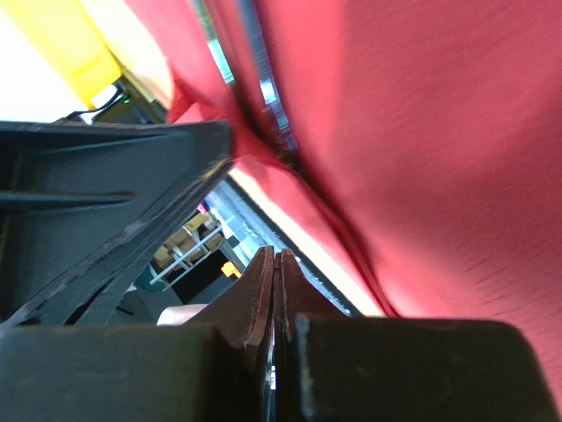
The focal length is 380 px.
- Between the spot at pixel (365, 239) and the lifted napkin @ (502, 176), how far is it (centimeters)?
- 7.0cm.
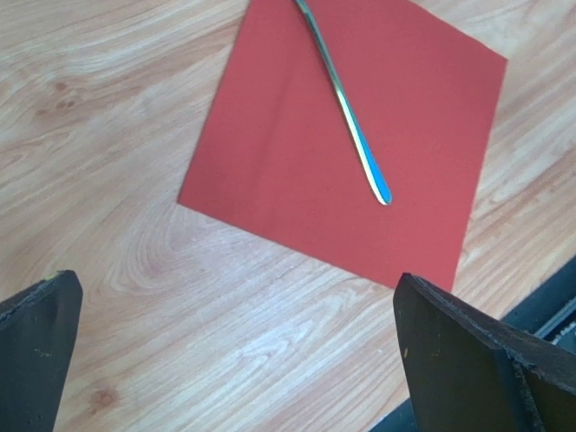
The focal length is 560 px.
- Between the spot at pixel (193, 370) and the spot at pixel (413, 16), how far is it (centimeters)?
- 29.0cm.
